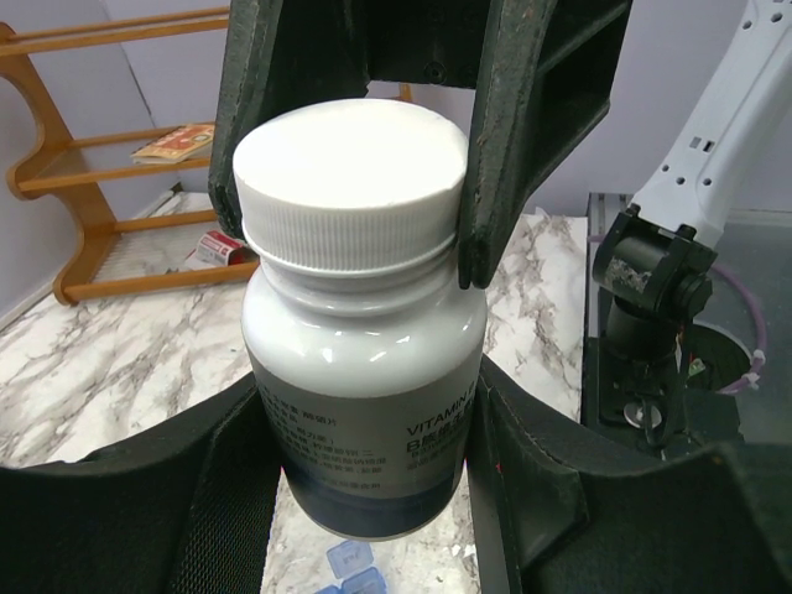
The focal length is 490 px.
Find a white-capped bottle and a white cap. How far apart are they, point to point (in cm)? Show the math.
White-capped bottle: pixel (364, 331), depth ≈ 8.2 cm
White cap: pixel (350, 182), depth ≈ 7.0 cm
Gap in the image plane ≈ 2.2 cm
Depth gap = 8.2 - 7.0 = 1.2 cm
Straight-line distance = √(gap in the image plane² + depth gap²) = √(2.2² + 1.2²) = 2.5 cm
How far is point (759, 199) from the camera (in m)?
0.643
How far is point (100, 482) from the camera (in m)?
0.052
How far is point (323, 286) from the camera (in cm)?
7.5
